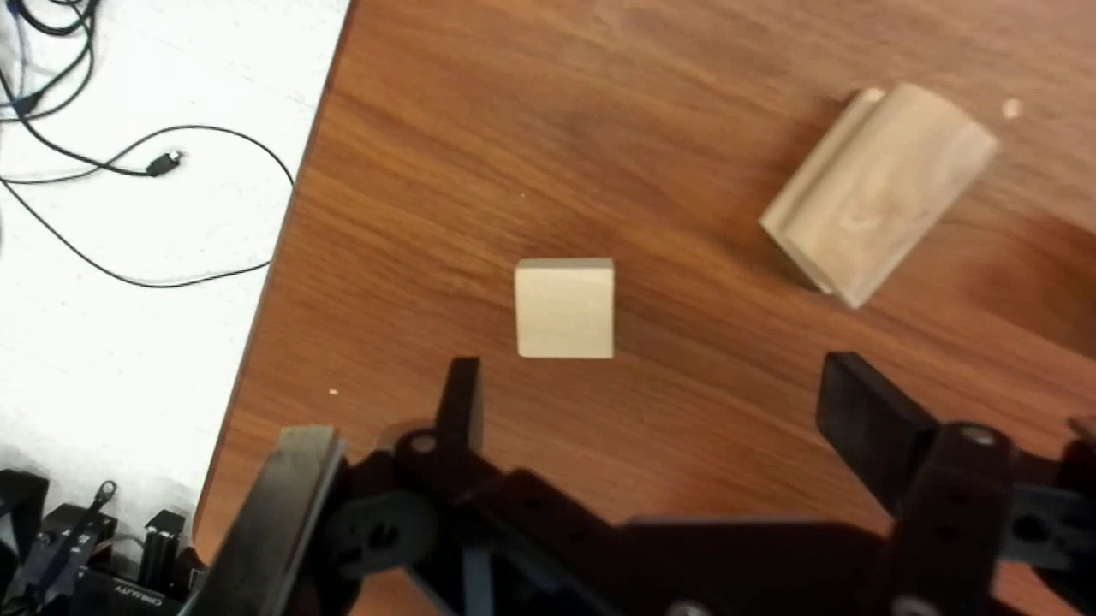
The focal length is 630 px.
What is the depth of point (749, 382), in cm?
20.9
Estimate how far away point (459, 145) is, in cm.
19.7
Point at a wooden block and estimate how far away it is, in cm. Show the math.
Location: (561, 285)
Opposite edges: (564, 258), (564, 358)
Size in the image = 358 - 258 = 100 px
Actual size ≈ 3.0 cm
Distance = focal length · actual size / size in the image = 630 · 3.0 / 100 = 18.9 cm
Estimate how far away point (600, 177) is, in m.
0.195
